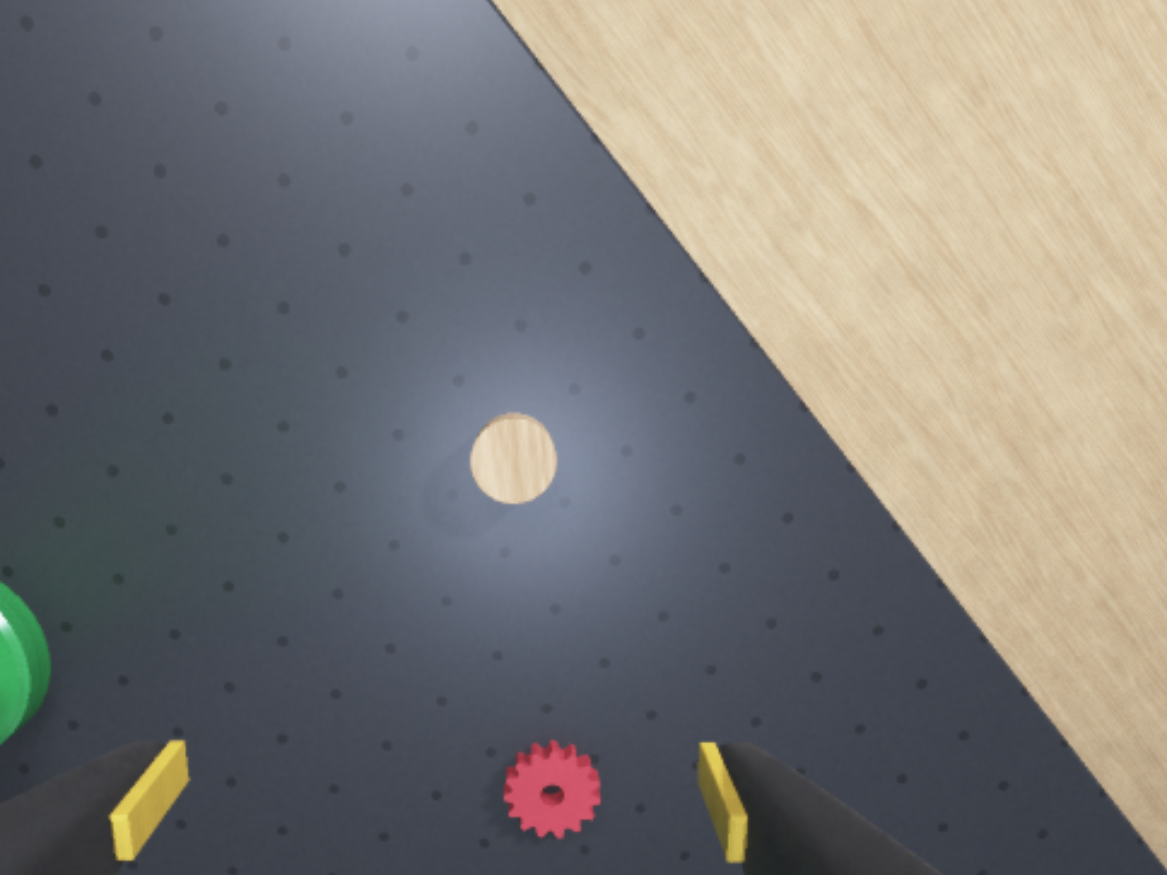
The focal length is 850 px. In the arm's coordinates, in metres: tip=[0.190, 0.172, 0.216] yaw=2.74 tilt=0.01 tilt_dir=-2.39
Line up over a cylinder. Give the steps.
Cylinder: pixel (514, 459)
Spot straight below the gripper: (493, 457)
Error right in the image: about 0.008 m
Error up in the image: about -0.001 m
Image right, in the arm's axes = (cos(yaw), sin(yaw)) = (cos(2.74), sin(2.74)) = (-0.920, 0.391)
Image up, in the arm's axes = (-sin(yaw), cos(yaw)) = (-0.391, -0.920)
Move = error right * image right + error up * image up = 0.008 * (-0.920, 0.391) + (-0.001) * (-0.391, -0.920) = (-0.007, 0.004) m
Goal = tip + move = (0.190, 0.172) + (-0.007, 0.004) = (0.183, 0.176) m
Distance to move = sqrt((-0.007)^2 + 0.004^2) = 0.008 m
Lined up before the move (within 0.02 m)? 0.008 < 0.02, so yes
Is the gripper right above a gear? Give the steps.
Gear: pixel (543, 774)
Spot straight below the gripper: (493, 457)
Error right in the image: about 0.022 m
Error up in the image: about -0.150 m
Image right, in the arm's axes = (cos(yaw), sin(yaw)) = (cos(2.74), sin(2.74)) = (-0.920, 0.391)
Image up, in the arm's axes = (-sin(yaw), cos(yaw)) = (-0.391, -0.920)
Move = error right * image right + error up * image up = 0.022 * (-0.920, 0.391) + (-0.150) * (-0.391, -0.920) = (0.038, 0.147) m
Goal = tip + move = (0.190, 0.172) + (0.038, 0.147) = (0.228, 0.319) m
Distance to move = sqrt(0.038^2 + 0.147^2) = 0.152 m
Lined up (within 0.02 m)? 0.152 >= 0.02, so no
